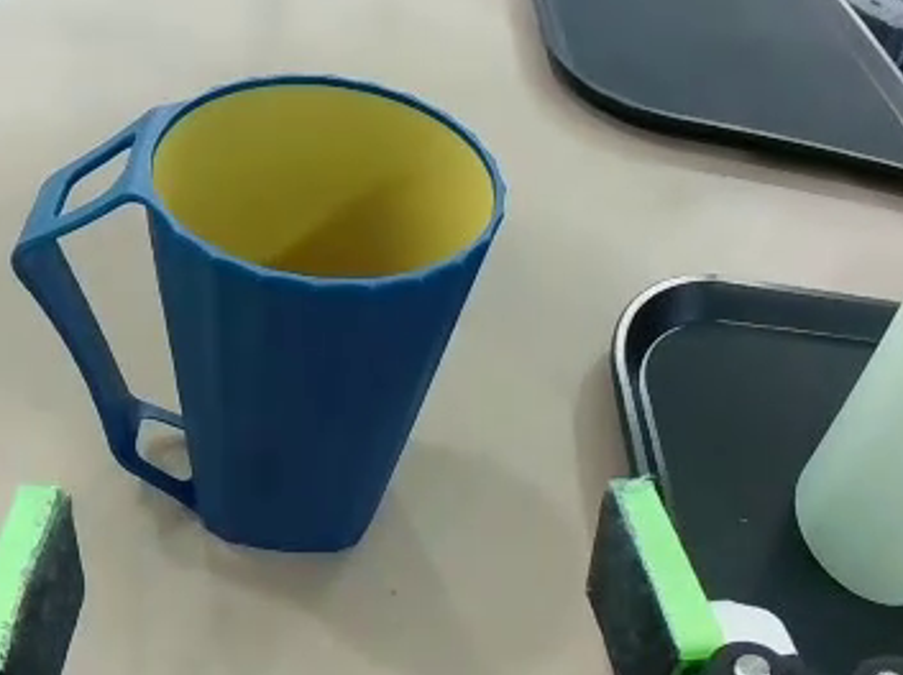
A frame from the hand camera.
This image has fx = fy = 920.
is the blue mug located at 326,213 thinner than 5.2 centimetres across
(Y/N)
N
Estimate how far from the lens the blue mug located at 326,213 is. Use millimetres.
245 millimetres
